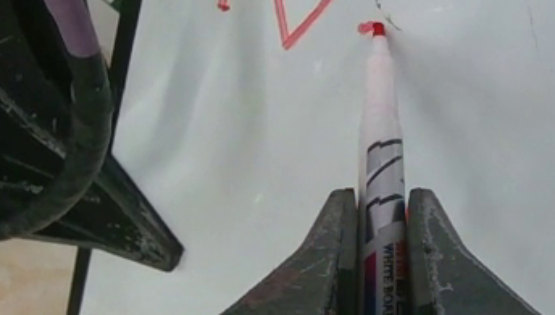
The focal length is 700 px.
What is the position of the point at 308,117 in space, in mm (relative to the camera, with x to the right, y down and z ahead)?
(10, -12, 205)

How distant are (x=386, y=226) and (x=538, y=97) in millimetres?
76

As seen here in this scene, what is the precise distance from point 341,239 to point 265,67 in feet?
0.335

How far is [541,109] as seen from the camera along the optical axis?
169mm

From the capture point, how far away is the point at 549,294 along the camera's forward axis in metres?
0.203

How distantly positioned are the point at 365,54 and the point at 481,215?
5.8 cm

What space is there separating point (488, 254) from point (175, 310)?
134 mm

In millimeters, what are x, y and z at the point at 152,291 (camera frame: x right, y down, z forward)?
(-46, 51, 287)

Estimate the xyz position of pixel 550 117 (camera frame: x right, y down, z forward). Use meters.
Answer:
(0.070, -0.010, 0.169)

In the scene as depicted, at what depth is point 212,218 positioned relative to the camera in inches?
9.79

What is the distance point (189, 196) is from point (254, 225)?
2.4 centimetres

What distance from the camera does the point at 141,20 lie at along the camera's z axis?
212 mm

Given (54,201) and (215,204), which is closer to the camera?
(54,201)

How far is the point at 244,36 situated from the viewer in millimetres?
198

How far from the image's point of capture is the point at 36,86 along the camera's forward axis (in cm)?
23.3

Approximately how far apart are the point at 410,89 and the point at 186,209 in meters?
0.101

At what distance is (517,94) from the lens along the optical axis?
6.69 inches

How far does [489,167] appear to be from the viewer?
0.186m

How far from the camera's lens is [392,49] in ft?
0.587
